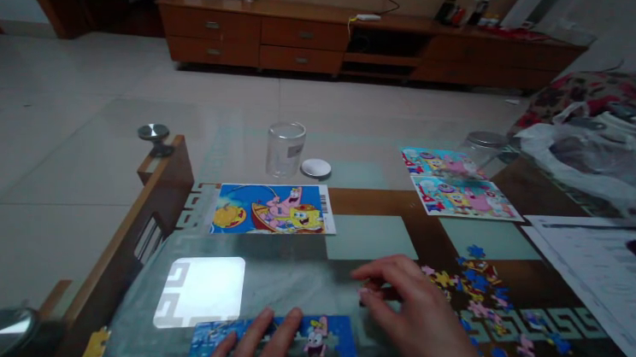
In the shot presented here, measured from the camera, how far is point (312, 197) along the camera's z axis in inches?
16.44

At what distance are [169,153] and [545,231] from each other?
680 mm

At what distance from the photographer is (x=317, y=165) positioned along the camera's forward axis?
1.500 ft

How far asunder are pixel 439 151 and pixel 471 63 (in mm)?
1456

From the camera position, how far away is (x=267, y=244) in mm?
465

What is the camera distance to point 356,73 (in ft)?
4.99

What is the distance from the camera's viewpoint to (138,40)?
163.2cm

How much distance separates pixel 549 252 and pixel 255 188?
43.3cm

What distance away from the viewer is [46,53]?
4.416 ft

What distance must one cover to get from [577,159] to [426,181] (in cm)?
33.0

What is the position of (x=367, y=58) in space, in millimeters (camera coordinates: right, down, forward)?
(292, -931, 1440)

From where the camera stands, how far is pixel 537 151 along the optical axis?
1.889 ft

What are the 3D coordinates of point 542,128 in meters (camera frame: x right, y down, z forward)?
(0.505, -0.152, 0.613)

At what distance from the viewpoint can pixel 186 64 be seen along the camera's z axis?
1.41 metres

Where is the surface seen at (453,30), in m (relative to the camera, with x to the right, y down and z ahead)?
(0.841, -1.214, 1.508)

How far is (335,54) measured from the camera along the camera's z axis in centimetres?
139.2
